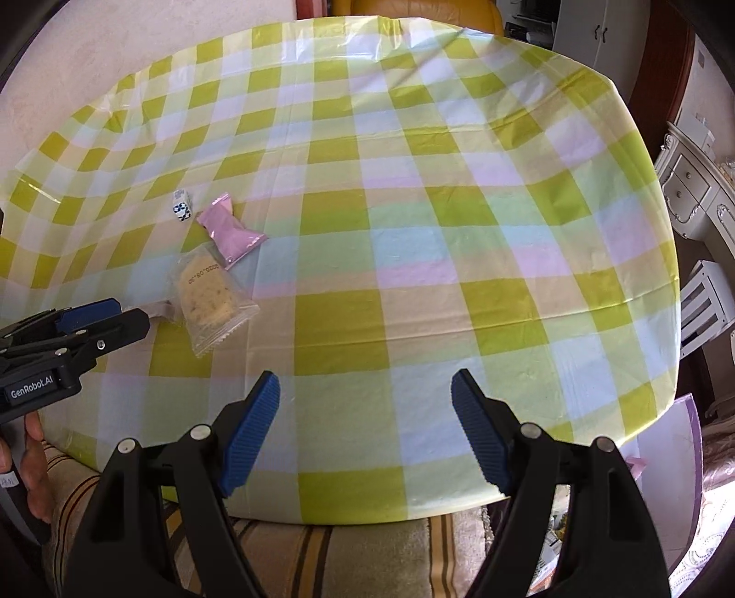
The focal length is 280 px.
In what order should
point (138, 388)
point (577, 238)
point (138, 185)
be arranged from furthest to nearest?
point (138, 185)
point (577, 238)
point (138, 388)

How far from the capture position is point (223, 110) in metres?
0.342

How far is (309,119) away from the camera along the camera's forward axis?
329 millimetres

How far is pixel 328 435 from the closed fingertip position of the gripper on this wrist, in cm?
4.5

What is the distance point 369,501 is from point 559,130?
1.248 ft

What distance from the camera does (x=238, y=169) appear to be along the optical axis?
281mm

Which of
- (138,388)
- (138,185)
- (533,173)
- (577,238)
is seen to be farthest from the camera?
(138,185)

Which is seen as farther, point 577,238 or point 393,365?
point 577,238

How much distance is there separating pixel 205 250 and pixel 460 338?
0.192 m

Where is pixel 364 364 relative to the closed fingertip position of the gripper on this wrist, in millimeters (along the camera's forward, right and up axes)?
(36, -2, 0)

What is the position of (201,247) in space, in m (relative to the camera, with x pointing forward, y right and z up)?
(0.187, -0.126, 0.042)

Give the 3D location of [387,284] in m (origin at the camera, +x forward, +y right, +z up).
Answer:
(0.195, 0.015, 0.013)

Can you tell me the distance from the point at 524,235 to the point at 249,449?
25.4 centimetres

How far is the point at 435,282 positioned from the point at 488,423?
13.0 centimetres

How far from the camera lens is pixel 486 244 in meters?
0.215

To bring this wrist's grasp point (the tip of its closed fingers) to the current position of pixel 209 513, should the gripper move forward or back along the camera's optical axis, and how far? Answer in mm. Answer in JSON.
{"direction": "back", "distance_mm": 87}

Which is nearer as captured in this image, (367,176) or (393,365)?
(393,365)

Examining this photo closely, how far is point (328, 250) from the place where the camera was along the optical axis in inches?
8.31

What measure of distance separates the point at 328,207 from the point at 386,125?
16.8 centimetres

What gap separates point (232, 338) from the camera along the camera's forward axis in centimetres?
17.2

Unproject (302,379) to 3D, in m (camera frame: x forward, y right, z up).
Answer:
(0.160, -0.038, -0.045)

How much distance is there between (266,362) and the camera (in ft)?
0.541

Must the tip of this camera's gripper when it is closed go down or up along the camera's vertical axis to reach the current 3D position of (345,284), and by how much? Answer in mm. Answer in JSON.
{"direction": "up", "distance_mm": 50}

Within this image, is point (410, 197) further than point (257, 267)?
Yes

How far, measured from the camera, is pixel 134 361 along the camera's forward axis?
0.526 feet

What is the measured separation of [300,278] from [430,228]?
11.2cm

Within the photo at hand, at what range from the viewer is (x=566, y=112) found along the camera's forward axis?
0.205 metres
